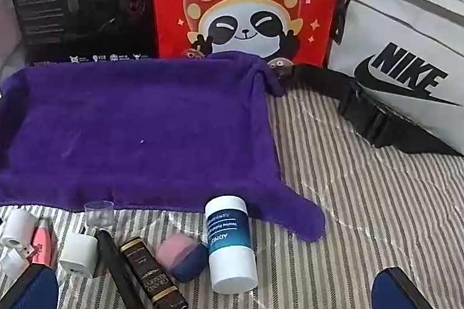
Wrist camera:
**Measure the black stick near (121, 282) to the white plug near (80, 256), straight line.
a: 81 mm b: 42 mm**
b

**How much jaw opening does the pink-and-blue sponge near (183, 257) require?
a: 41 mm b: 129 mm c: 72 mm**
a

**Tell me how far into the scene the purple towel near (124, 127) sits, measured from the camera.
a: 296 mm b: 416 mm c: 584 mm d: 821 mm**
b

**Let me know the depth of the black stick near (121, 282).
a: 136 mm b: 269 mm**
b

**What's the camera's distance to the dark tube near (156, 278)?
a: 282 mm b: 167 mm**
a

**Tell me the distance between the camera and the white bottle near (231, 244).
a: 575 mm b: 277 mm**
b

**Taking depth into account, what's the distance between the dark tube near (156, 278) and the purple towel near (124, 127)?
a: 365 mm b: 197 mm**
b

